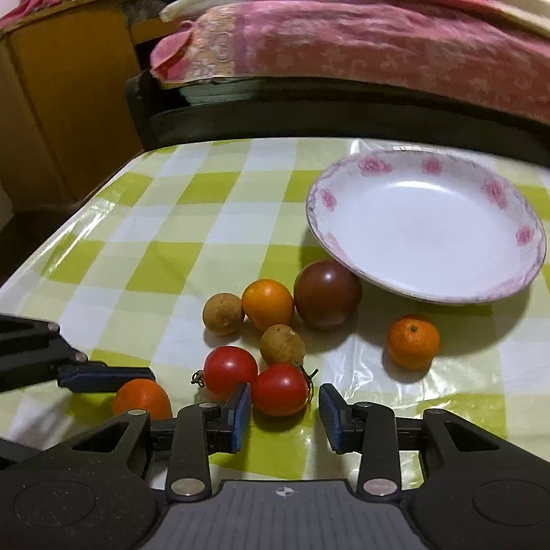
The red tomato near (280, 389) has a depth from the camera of 0.158 meters.
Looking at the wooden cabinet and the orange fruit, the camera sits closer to the orange fruit.
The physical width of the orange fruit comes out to 0.030 meters.
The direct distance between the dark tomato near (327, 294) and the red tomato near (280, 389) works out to 0.058 meters.
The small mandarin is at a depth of 0.163 meters.
